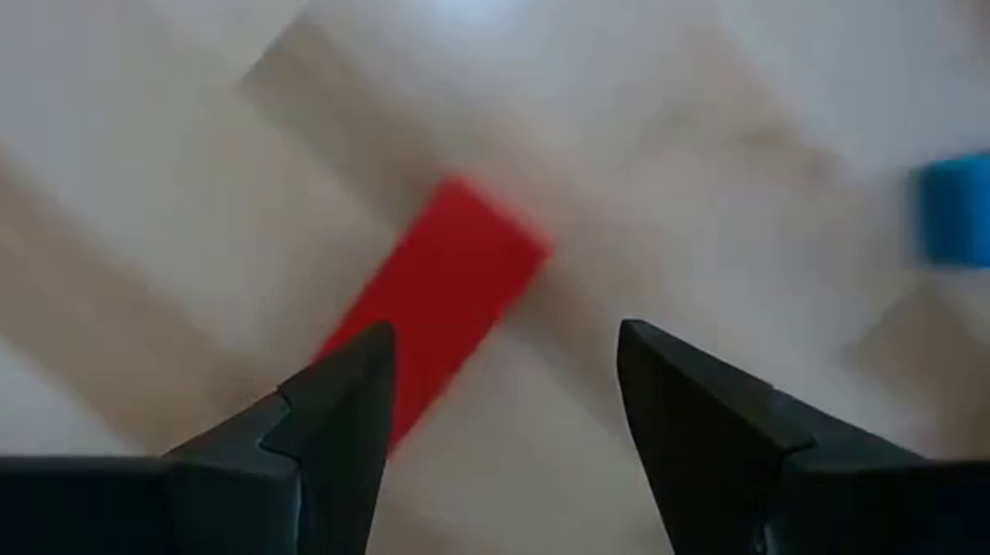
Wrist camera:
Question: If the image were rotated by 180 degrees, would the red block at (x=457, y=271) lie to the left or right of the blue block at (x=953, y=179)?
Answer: Right

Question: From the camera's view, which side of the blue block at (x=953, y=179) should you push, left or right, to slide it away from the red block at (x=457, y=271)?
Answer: Left

